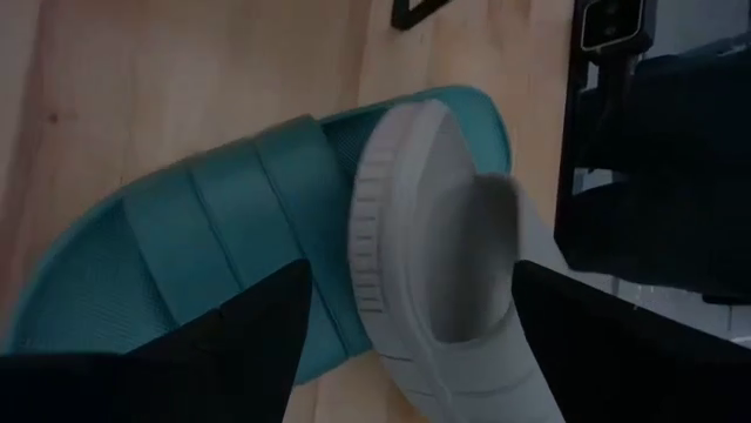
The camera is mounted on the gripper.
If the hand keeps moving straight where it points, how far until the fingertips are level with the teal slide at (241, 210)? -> 3.1cm.
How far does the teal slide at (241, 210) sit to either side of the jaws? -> Left 5.9cm.
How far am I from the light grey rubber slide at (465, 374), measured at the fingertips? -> 3.9cm.
